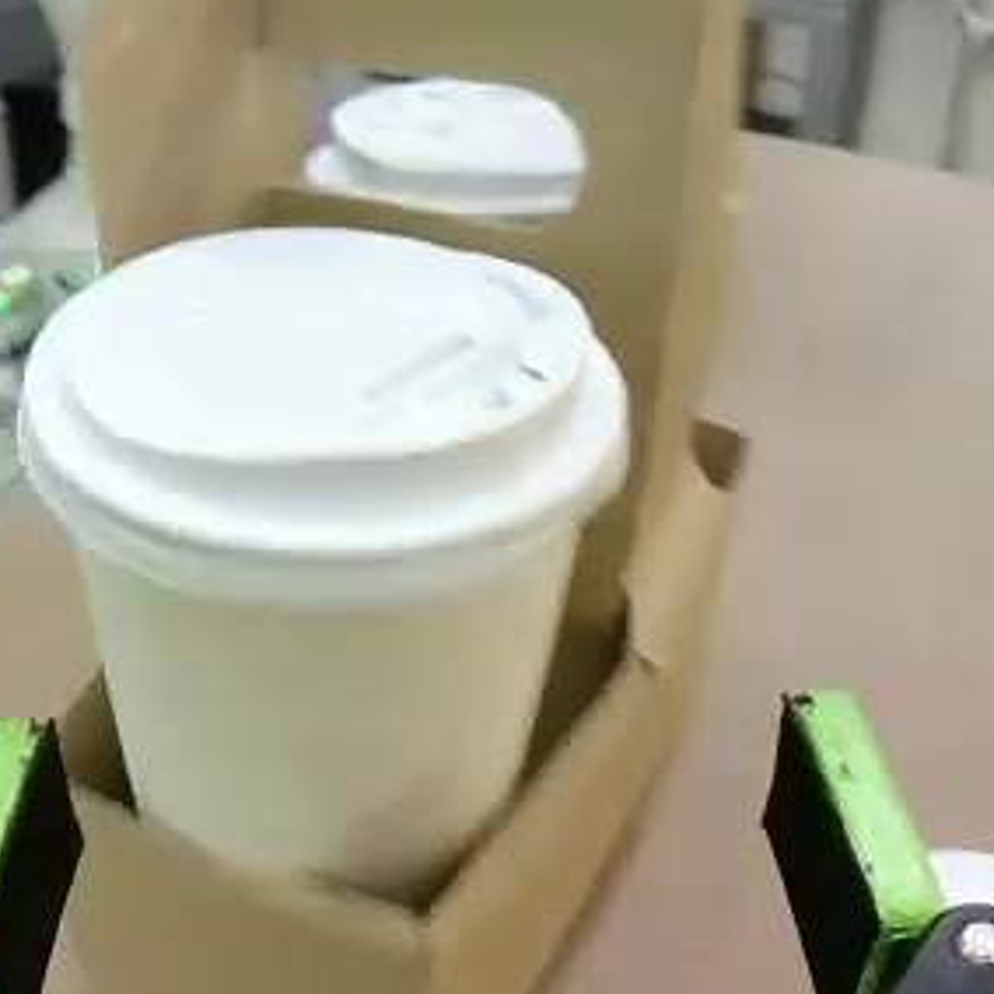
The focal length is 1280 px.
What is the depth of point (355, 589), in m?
0.161
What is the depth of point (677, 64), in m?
0.192
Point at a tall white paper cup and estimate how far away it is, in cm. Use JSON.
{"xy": [327, 453], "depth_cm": 15.7}
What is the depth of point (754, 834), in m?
0.312
